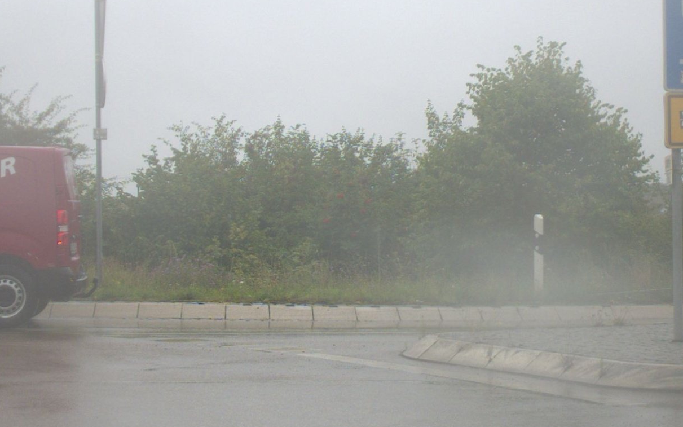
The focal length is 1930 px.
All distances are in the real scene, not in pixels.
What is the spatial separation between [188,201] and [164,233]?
650 mm

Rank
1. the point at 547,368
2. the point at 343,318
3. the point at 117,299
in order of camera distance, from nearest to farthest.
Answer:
the point at 547,368, the point at 117,299, the point at 343,318

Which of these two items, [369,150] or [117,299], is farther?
[369,150]

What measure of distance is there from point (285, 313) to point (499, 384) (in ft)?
23.3

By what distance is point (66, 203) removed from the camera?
2002 centimetres

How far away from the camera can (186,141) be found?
3797 centimetres

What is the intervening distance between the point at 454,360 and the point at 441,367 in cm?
16

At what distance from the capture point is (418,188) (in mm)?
38989

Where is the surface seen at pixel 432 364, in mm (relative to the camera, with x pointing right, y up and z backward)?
(753, -1236, -15945)

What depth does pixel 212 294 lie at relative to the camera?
2325 centimetres

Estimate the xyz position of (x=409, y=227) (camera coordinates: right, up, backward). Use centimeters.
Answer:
(123, -24, -3509)

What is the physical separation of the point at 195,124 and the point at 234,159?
105 centimetres

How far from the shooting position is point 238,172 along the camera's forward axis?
31.5 metres

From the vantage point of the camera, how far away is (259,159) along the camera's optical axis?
38791 mm

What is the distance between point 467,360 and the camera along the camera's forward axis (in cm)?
1588

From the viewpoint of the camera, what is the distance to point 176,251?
30.6 m

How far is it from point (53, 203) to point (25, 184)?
1.17 ft

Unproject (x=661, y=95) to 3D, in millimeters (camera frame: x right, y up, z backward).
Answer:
(2629, 961, -15883)

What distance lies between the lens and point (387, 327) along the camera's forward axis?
22807mm

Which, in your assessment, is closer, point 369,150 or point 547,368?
point 547,368

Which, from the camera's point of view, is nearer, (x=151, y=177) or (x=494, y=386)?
(x=494, y=386)

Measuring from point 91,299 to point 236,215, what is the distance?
441 inches

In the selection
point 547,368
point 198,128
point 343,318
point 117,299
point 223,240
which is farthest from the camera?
point 198,128
